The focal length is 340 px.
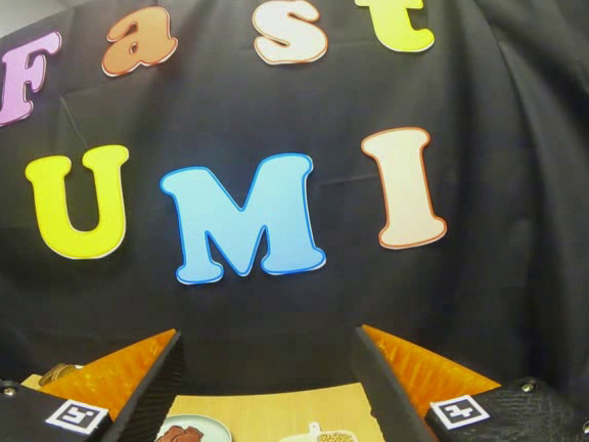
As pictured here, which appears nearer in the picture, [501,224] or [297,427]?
[297,427]

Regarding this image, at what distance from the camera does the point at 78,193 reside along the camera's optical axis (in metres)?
0.71

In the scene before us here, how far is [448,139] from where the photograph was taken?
772mm

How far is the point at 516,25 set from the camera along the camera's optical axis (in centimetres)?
65.4

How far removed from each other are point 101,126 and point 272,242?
1.810 ft

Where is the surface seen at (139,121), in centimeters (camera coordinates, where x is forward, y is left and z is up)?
(71.7, 38.3, 27.7)

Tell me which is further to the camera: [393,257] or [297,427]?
[393,257]

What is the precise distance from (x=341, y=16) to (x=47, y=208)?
1.01m

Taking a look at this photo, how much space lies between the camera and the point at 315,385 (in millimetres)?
787

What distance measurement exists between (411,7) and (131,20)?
0.84m

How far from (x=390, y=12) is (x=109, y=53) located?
823mm

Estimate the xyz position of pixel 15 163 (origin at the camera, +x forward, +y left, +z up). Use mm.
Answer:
(657, 769, 165)

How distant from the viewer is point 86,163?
2.316 feet

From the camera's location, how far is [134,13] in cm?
68.7

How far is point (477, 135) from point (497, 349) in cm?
65.6

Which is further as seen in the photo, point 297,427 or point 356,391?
point 356,391

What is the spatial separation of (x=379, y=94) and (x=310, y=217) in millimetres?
399

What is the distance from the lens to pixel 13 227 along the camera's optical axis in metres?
0.67

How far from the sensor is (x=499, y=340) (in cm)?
71.5

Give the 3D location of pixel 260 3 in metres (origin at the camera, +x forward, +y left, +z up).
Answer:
(0.739, 0.083, 0.695)

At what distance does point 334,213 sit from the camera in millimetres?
770
